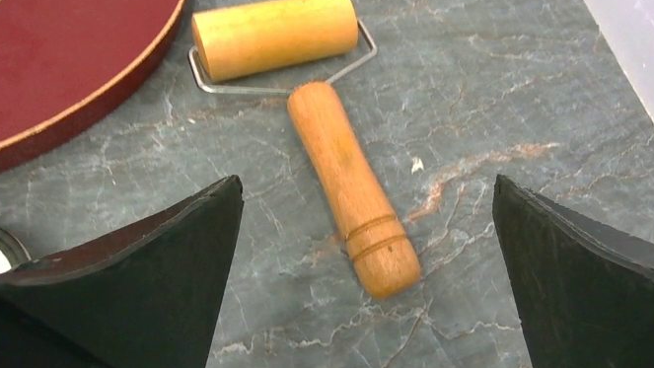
Question: Question for the scene: gripper goes 6 centimeters ahead in its facing direction — is the red plate at (60, 50) still beyond it?
Answer: Yes

Question: How far must the arm move sideways so the gripper is aligned with the red plate at (60, 50) in centimeters?
Answer: Left: 18.3 centimeters

